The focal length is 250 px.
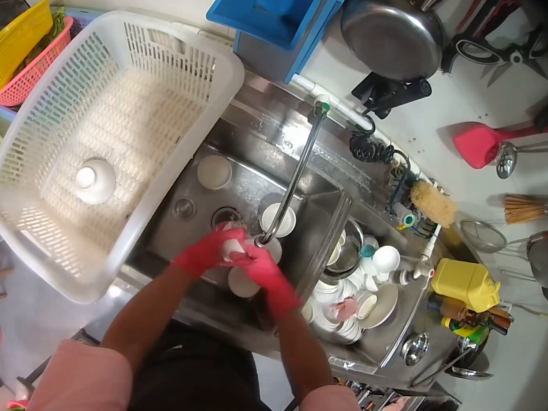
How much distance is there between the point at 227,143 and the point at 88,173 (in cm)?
50.2

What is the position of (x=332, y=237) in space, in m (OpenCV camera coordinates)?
(0.166, 0.085, 0.665)

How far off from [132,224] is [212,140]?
0.578 metres

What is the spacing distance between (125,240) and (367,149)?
1.592 feet

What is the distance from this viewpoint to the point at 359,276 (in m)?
0.889

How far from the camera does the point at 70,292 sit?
0.291m

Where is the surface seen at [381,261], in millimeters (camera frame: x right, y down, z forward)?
(414, 200, 846)

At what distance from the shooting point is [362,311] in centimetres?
86.9

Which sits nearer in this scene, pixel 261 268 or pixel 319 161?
pixel 261 268

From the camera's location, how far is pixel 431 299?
78.4cm

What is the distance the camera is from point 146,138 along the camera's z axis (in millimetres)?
519

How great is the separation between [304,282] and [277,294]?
16.2 centimetres

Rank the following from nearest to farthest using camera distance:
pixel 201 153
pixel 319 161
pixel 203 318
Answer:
1. pixel 203 318
2. pixel 319 161
3. pixel 201 153

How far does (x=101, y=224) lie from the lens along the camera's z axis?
47.7 centimetres

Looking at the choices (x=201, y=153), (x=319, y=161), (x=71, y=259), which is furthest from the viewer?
(x=201, y=153)

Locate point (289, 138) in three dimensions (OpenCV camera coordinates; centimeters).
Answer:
(4.7, -18.0, 64.9)

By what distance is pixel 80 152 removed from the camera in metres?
0.468

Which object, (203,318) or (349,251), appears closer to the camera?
(203,318)

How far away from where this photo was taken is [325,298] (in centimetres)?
84.2

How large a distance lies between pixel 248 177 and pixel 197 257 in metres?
0.448

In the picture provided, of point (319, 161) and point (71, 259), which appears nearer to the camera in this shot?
point (71, 259)

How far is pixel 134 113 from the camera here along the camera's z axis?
51.1cm

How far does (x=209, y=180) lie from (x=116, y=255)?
18.77 inches
